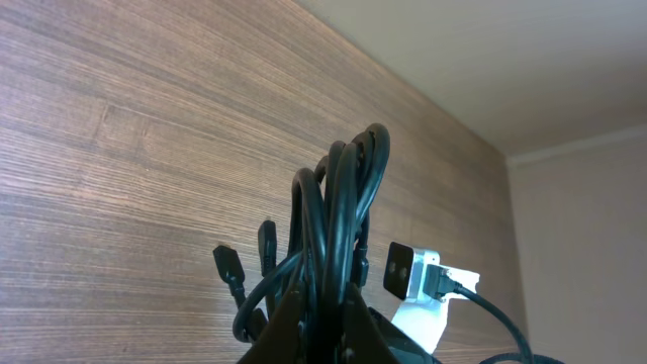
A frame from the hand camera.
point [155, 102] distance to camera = 34 cm
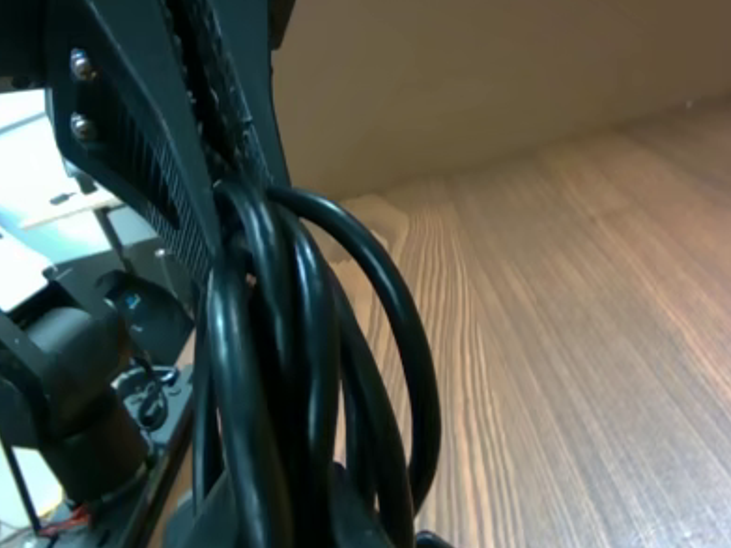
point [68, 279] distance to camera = 36 cm
